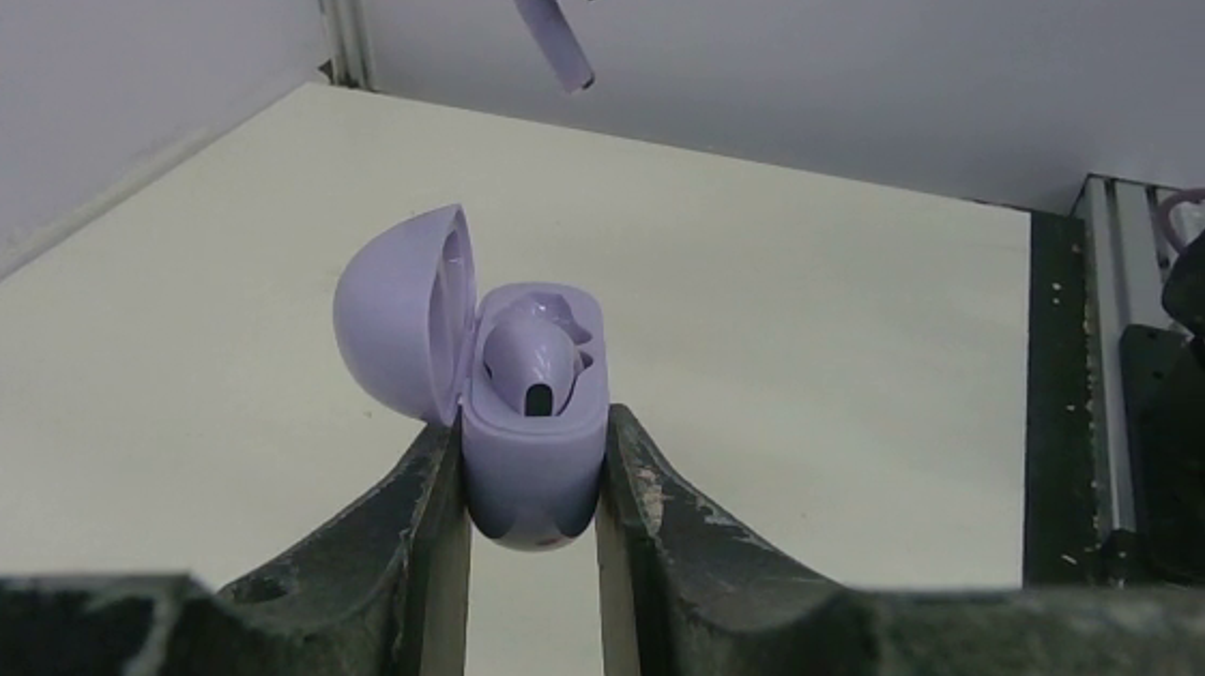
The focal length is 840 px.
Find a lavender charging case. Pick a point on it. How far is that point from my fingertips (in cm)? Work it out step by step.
Where the fingertips would meet: pixel (534, 422), depth ≈ 14.9 cm
Lavender charging case: pixel (514, 363), depth ≈ 11.2 cm
Forward = object depth − fingertip depth = 11.2 − 14.9 = -3.7 cm
Right of the fingertips ≈ -0.2 cm
Down from the fingertips ≈ -1.3 cm
Distance = √(forward² + right² + down²) = √((-3.7)² + (-0.2)² + (-1.3)²) = 3.9 cm
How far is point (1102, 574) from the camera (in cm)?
41.4
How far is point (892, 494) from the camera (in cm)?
44.9
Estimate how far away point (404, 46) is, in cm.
89.6
